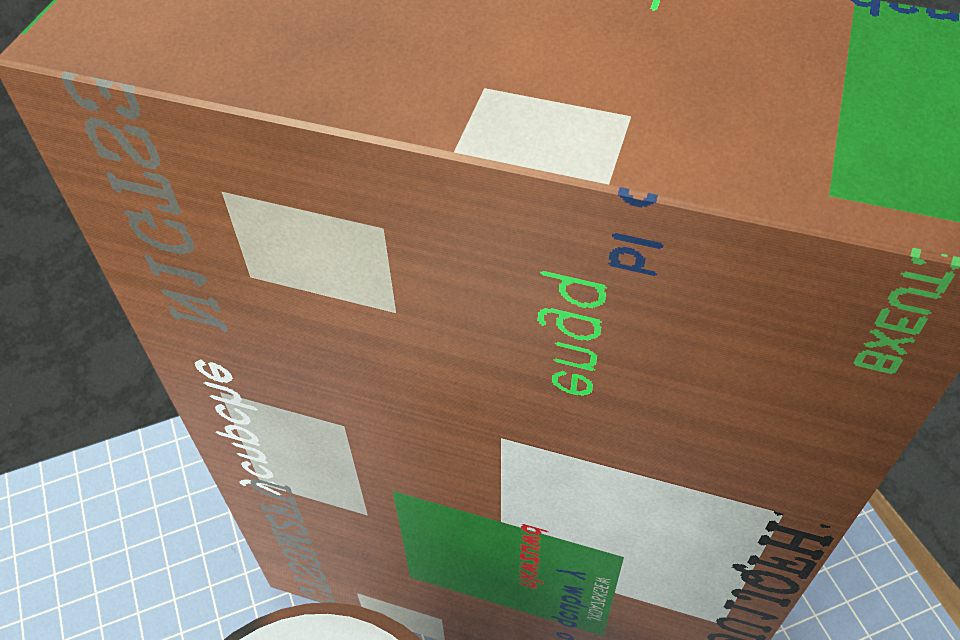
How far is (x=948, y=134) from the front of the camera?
0.450 ft

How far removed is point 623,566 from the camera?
9.03 inches

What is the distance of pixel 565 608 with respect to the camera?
0.263 m

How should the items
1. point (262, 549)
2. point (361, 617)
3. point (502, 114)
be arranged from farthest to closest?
point (262, 549) → point (361, 617) → point (502, 114)

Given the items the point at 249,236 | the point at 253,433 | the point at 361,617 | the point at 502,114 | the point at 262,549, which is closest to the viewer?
the point at 502,114

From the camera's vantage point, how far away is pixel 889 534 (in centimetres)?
34.4

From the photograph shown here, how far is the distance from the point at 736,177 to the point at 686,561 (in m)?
0.113

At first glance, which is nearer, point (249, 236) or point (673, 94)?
point (673, 94)

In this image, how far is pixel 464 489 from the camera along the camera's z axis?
0.223m

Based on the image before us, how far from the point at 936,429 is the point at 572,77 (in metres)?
1.422

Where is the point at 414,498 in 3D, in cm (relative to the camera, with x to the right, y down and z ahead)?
(-1.6, 4.5, 23.6)

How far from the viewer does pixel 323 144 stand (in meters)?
0.143

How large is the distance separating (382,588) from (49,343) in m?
1.385

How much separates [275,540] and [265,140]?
0.588ft

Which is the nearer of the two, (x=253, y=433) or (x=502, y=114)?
(x=502, y=114)

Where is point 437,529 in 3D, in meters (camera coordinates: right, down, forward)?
(-0.011, 0.055, 0.247)

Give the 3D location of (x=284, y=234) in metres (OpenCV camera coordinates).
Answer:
(-0.034, -0.015, 0.165)

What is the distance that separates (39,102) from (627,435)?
0.120m

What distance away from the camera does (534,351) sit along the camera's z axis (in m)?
0.169

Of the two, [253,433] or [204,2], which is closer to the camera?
[204,2]

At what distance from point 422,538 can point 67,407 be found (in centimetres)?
133.8

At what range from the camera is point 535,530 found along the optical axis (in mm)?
229

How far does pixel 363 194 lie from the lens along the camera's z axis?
0.490 feet
